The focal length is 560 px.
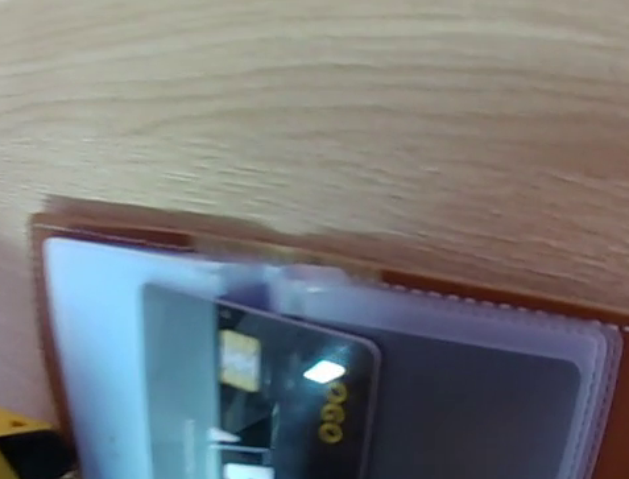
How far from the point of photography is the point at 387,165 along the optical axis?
0.096 meters

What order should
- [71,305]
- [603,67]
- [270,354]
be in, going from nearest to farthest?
1. [603,67]
2. [270,354]
3. [71,305]

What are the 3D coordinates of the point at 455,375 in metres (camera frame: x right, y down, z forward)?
(0.024, 0.022, 0.088)

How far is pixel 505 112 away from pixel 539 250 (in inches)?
0.89

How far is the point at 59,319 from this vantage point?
14.0cm

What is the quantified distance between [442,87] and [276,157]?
3.5 cm

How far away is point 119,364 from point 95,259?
26mm

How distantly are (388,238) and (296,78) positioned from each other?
3.4 cm

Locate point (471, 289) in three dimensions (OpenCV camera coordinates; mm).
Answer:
(27, 8, 92)

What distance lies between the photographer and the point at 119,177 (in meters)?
0.127

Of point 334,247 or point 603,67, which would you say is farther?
point 334,247

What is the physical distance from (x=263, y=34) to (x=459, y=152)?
0.044 meters

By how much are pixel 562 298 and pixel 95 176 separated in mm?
109

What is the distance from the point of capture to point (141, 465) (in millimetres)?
128

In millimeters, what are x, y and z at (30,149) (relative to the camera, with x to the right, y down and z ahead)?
(-80, -27, 143)

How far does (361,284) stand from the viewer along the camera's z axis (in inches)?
3.88

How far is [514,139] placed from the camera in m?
0.085

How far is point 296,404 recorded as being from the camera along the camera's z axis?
0.331 feet

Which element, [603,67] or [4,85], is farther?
[4,85]

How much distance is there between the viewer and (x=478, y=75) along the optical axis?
0.085 metres

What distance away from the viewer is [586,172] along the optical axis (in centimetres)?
8.0

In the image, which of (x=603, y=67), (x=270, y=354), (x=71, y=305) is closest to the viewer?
(x=603, y=67)

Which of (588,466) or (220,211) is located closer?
(588,466)
